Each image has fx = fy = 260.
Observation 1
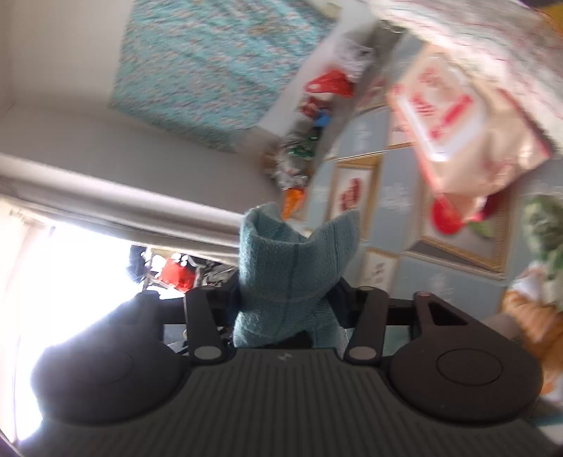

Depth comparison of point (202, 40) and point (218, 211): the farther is point (218, 211).
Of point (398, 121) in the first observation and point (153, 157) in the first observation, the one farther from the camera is point (153, 157) in the first observation.
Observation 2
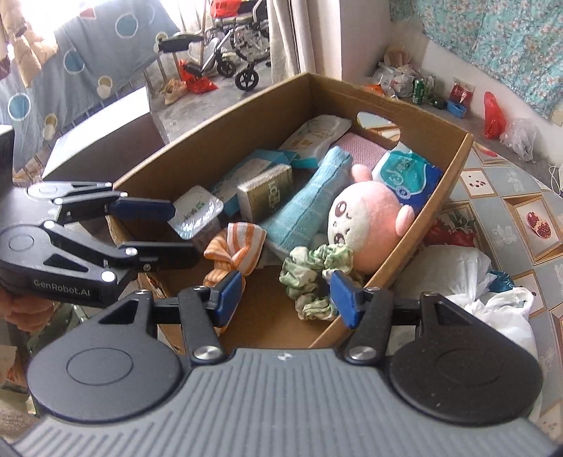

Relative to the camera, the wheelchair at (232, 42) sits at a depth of 1.64 meters.
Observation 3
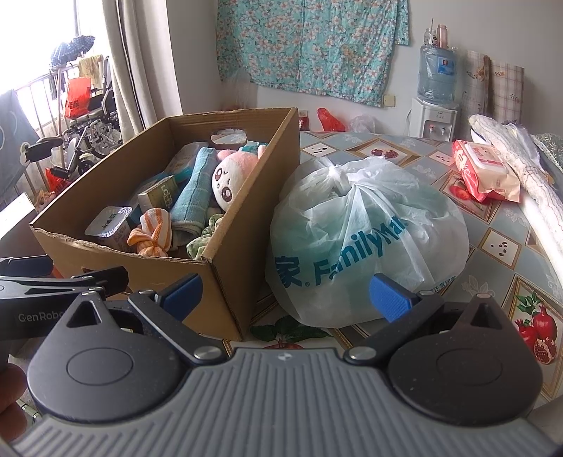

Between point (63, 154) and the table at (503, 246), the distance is 2.44 meters.
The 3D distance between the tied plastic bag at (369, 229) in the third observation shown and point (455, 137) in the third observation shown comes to 1.91 meters.
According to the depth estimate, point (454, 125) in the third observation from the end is 0.20 meters from the camera.
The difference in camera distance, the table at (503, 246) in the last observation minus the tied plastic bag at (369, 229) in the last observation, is 0.07 meters.
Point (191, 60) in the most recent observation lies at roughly 1.49 meters from the camera.
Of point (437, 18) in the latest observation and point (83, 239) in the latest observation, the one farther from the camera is point (437, 18) in the latest observation.
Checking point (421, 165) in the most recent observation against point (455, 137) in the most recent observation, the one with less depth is point (421, 165) in the most recent observation.
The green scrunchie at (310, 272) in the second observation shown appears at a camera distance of 0.26 meters.
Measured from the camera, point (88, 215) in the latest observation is 0.34 meters away.
